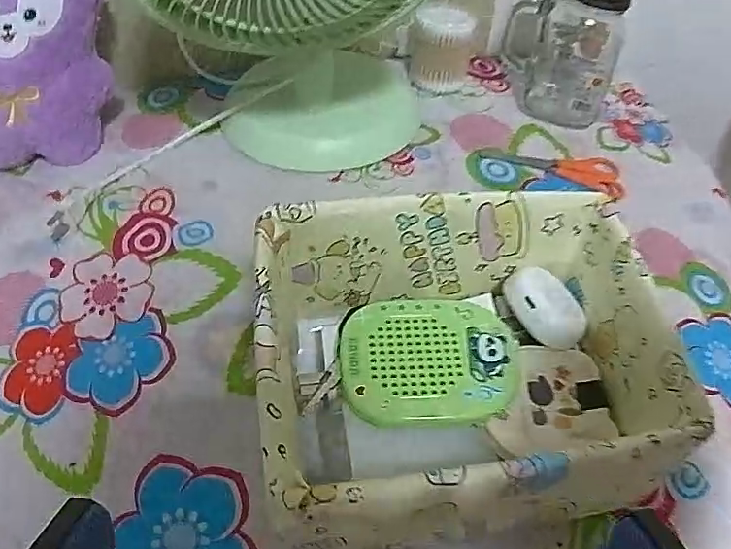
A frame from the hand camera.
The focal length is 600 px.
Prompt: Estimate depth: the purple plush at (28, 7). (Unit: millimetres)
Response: 367 millimetres

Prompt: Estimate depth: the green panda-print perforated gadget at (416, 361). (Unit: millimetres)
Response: 300 millimetres

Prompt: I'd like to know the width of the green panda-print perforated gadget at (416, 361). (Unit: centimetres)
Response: 9.1 centimetres

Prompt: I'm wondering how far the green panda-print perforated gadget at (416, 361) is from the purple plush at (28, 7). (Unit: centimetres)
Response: 40.2 centimetres

